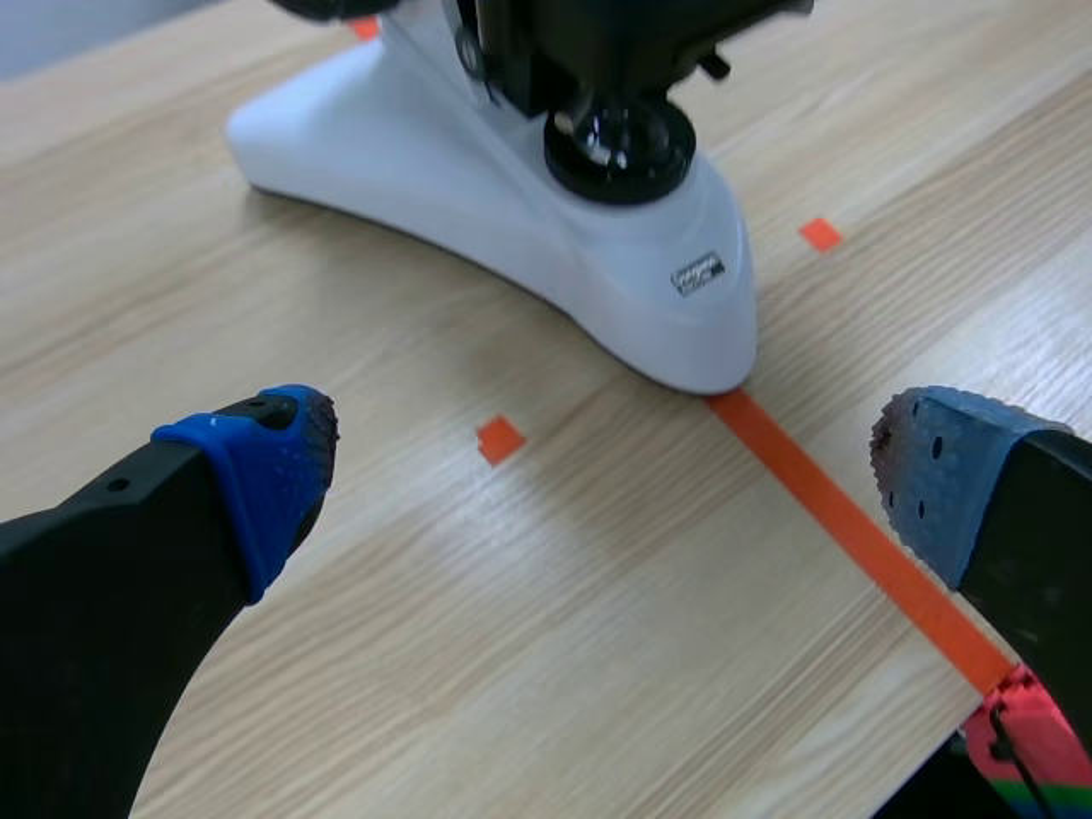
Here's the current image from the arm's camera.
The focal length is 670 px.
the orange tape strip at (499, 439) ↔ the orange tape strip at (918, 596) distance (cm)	19.5
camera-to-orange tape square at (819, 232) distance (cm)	37.5
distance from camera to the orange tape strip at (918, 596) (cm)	28.2
